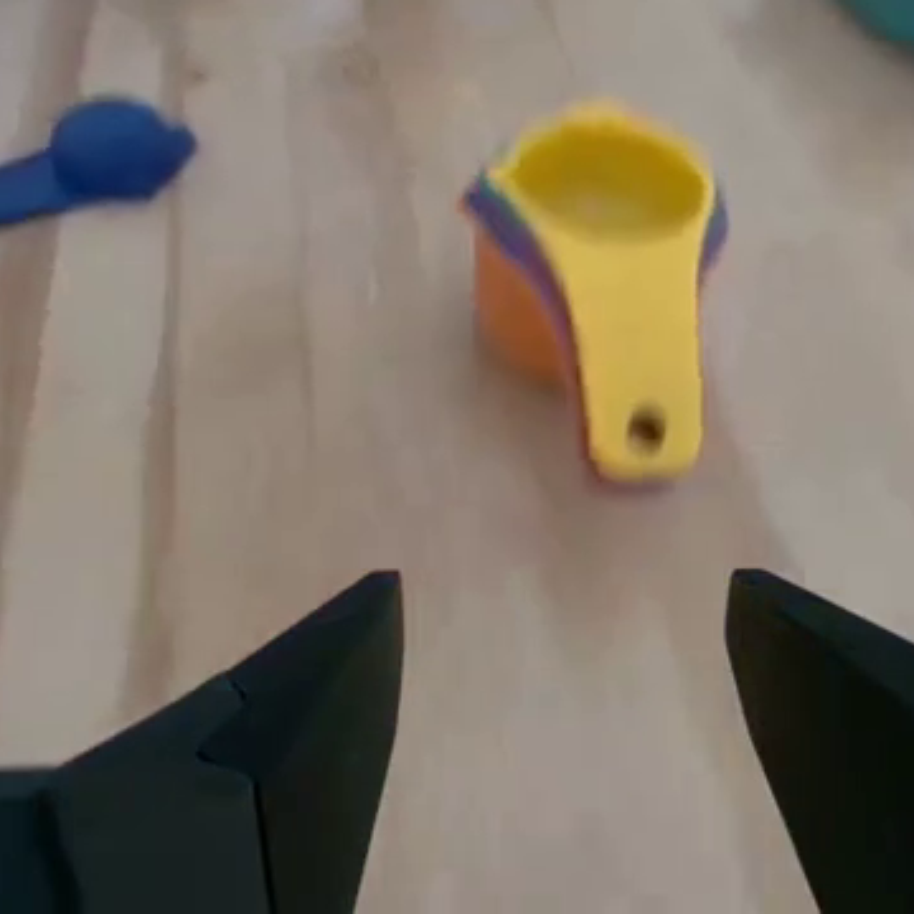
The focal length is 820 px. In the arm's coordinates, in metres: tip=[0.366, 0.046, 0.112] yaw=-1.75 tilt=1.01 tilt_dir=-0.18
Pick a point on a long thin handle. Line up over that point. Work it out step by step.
Long thin handle: pixel (24, 168)
Spot straight below the gripper: (525, 823)
Error right in the image ≈ -0.197 m
Error up in the image ≈ 0.243 m
Image right, in the arm's axes = (cos(yaw), sin(yaw)) = (cos(-1.75), sin(-1.75)) = (-0.178, -0.984)
Image up, in the arm's axes = (-sin(yaw), cos(yaw)) = (0.984, -0.178)
Move = error right · image right + error up · image up = -0.197 · (-0.178, -0.984) + 0.243 · (0.984, -0.178) = (0.274, 0.151) m
New position = tip + move = (0.366, 0.046) + (0.274, 0.151) = (0.640, 0.197) m
Distance to move = √(0.274² + 0.151²) = 0.313 m
Lined up before the move (within 0.02 m)? 0.313 ≥ 0.02, so no
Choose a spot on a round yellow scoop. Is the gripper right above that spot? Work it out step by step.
Round yellow scoop: pixel (608, 196)
Spot straight below the gripper: (525, 823)
Error right in the image ≈ 0.030 m
Error up in the image ≈ 0.179 m
Image right, in the arm's axes = (cos(yaw), sin(yaw)) = (cos(-1.75), sin(-1.75)) = (-0.178, -0.984)
Image up, in the arm's axes = (-sin(yaw), cos(yaw)) = (0.984, -0.178)
Move = error right · image right + error up · image up = 0.030 · (-0.178, -0.984) + 0.179 · (0.984, -0.178) = (0.171, -0.061) m
New position = tip + move = (0.366, 0.046) + (0.171, -0.061) = (0.537, -0.015) m
Distance to move = √(0.171² + (-0.061)²) = 0.182 m
Lined up (within 0.02 m)? 0.182 ≥ 0.02, so no
